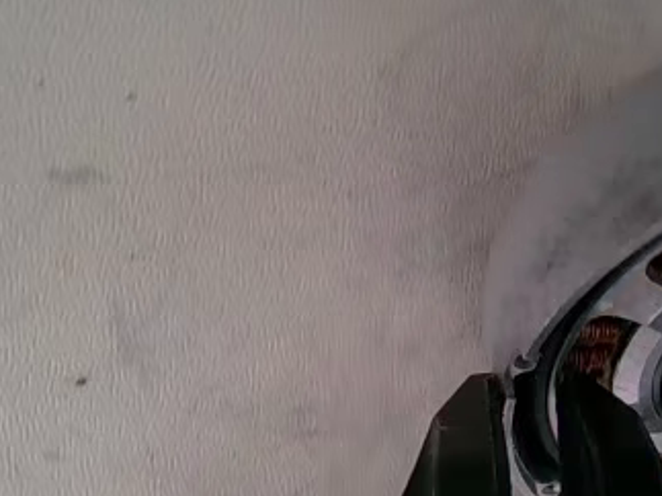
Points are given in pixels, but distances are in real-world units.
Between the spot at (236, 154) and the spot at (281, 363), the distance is 4 cm.
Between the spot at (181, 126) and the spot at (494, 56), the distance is 5 cm.
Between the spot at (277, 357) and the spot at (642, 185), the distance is 8 cm.
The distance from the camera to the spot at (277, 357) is 15 cm.
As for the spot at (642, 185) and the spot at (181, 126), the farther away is the spot at (181, 126).
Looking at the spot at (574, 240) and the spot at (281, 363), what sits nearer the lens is the spot at (574, 240).
